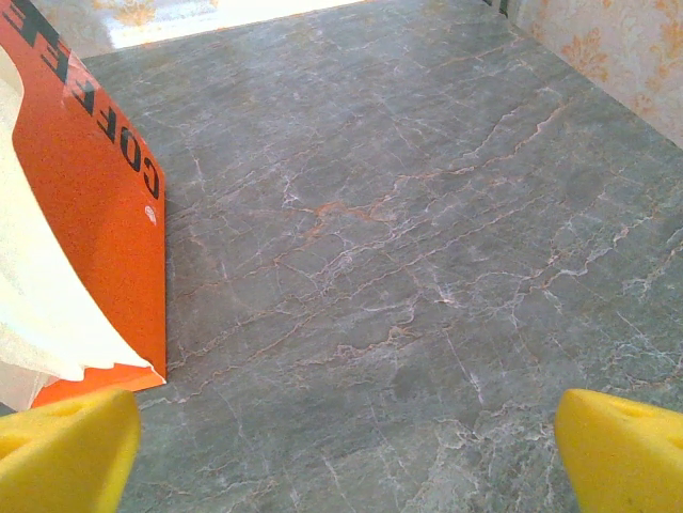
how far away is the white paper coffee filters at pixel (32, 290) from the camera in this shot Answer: 12.7 centimetres from the camera.
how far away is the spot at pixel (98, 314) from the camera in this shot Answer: 13.8 centimetres from the camera.
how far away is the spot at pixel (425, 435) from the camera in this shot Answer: 15.1 centimetres from the camera.
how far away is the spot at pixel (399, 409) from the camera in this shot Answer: 15.7 centimetres from the camera.
